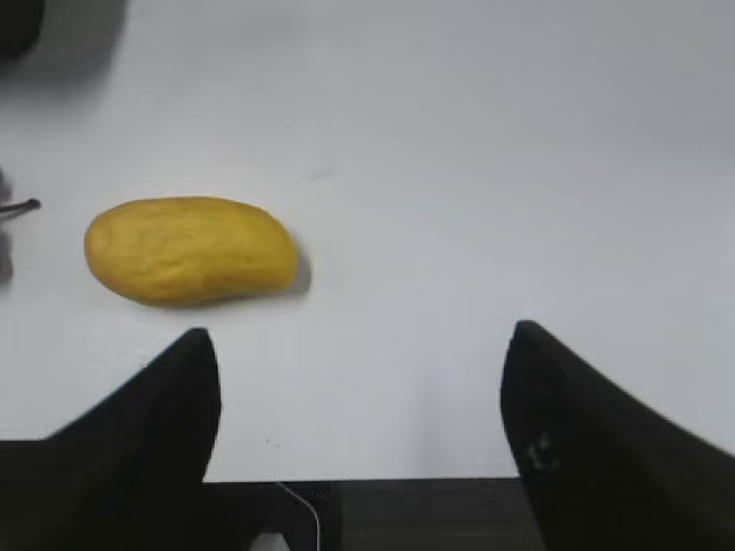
<question>Say the depth of the mango at (190, 248). [centimeters]</question>
<answer>The mango at (190, 248) sits about 32.0 cm away.</answer>
<question>From where the camera sits, does the spot at pixel (389, 392) lie nearer than the spot at pixel (575, 108)? (yes/no)</question>
<answer>Yes.</answer>
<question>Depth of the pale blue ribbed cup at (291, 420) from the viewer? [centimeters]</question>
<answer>I'd need a view that shows the pale blue ribbed cup, and this one doesn't.</answer>
<question>What's the depth to the spot at pixel (426, 99)? [centimeters]</question>
<answer>Roughly 42.3 cm from the viewpoint.</answer>
